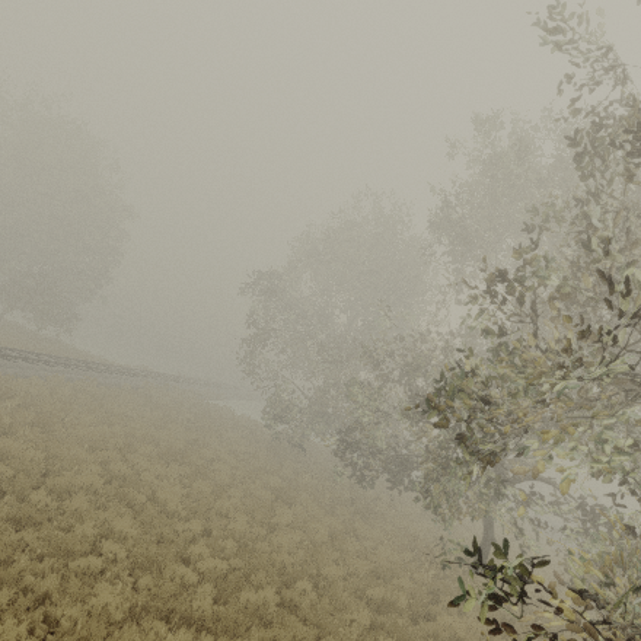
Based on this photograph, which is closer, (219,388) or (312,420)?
(312,420)

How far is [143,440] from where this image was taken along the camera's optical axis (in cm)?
1858

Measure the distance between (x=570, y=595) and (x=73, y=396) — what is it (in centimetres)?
2104

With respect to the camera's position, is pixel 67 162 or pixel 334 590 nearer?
pixel 334 590

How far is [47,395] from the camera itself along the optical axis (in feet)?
65.3

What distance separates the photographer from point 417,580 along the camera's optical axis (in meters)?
13.3

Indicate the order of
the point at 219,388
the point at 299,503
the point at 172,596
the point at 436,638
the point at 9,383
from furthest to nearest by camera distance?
the point at 219,388
the point at 9,383
the point at 299,503
the point at 436,638
the point at 172,596

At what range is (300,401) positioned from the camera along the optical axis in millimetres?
29567

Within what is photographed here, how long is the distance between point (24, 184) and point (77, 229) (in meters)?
4.49

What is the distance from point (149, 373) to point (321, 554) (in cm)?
3241

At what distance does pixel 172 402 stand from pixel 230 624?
2568cm

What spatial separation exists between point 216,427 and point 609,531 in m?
21.1

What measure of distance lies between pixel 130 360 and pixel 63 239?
92.1ft

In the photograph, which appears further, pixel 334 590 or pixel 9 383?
pixel 9 383

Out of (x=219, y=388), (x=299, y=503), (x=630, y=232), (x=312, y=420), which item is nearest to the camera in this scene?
(x=630, y=232)

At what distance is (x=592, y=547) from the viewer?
40.5 feet

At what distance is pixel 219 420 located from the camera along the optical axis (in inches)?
1252

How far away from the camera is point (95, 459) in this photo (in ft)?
47.2

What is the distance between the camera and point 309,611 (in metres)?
9.41
